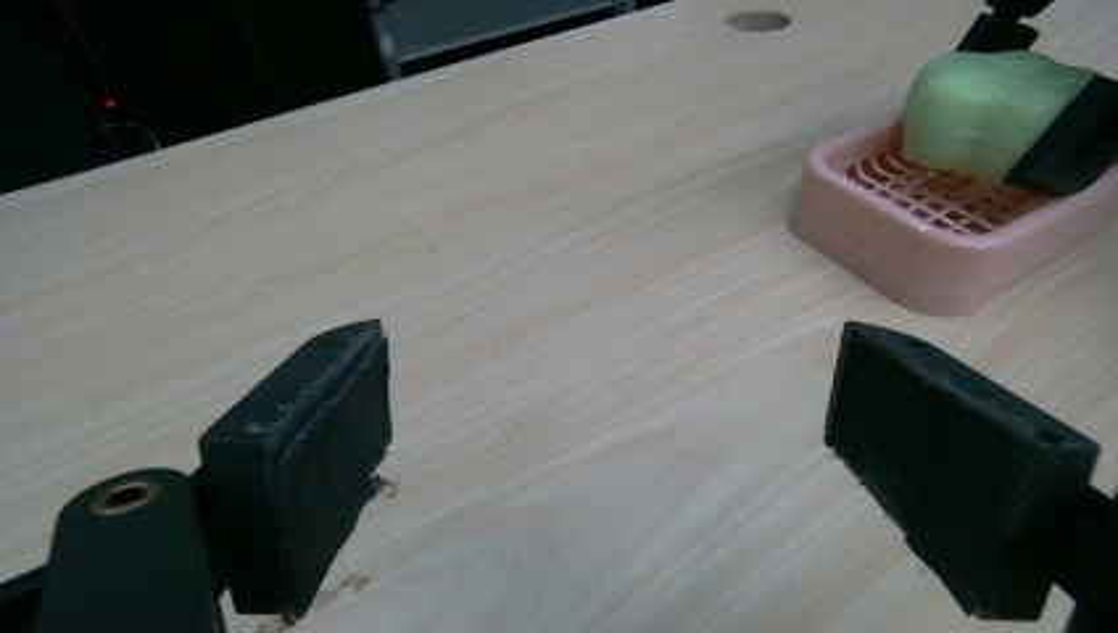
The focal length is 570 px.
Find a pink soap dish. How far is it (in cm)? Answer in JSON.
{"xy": [942, 236], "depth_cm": 20.1}
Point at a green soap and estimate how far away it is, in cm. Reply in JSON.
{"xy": [987, 98], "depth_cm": 20.8}
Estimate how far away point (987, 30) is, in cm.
24.8
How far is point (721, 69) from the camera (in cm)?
38.1
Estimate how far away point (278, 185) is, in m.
0.323
